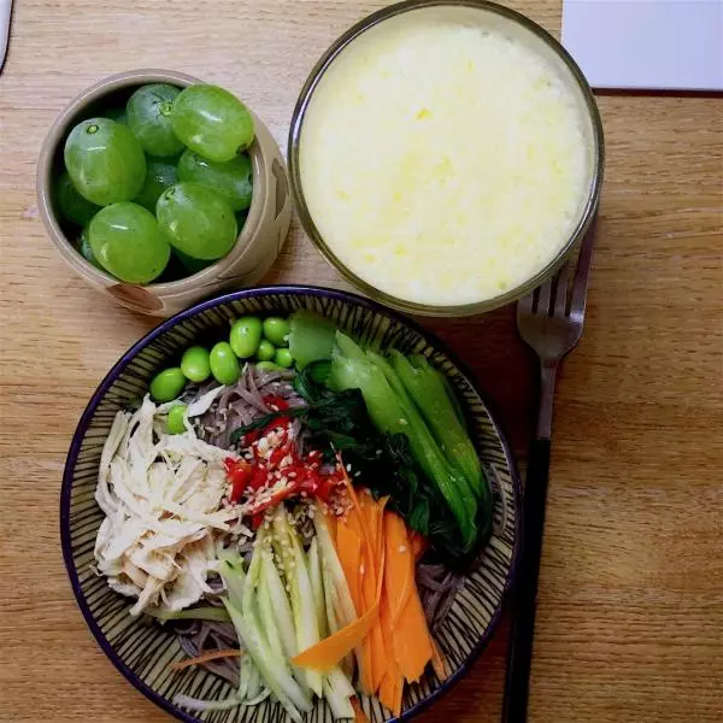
**dist the shredded chicken pile located at (160, 511) to the frothy yellow beverage located at (444, 159) (mm)?**
174

**Give me the direct distance from the ceramic bowl located at (158, 641) to the small ceramic cup located at (213, 275). In mm, please.**
147

**Taking depth into account, what's the distance between the green leafy vegetable located at (407, 424) and the spot at (234, 323) (mm)?**
78

**I'd like the distance from the camera to the grape bunch. In mm, please.**
514

